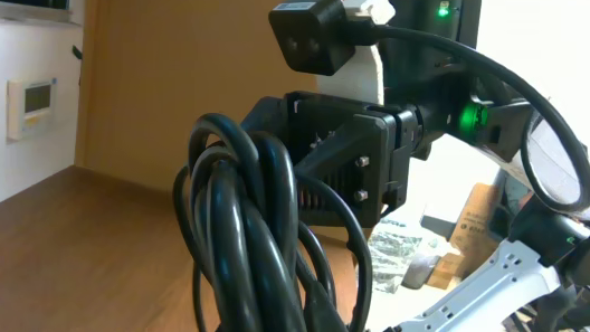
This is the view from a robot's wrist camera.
- Report the depth value at pixel column 361, row 15. Use inches. Number only.
= 8.1
- How far is pixel column 370, row 180 from me, looking through this camera (inches)? Number only.
= 8.1
- depth from camera for pixel column 130, row 285
Use inches. Number only.
= 25.5
- I'm trying to tell which is farther from the camera, pixel column 53, row 45 or pixel column 382, row 27.
= pixel column 53, row 45
- depth of pixel column 0, row 74
Use inches. Number only.
= 26.4
- How far is pixel column 53, row 45 to pixel column 130, row 285 (inches)? Number only.
= 22.0
- Is pixel column 259, row 141 less than 6 in out from the lens? Return a boolean.
= true
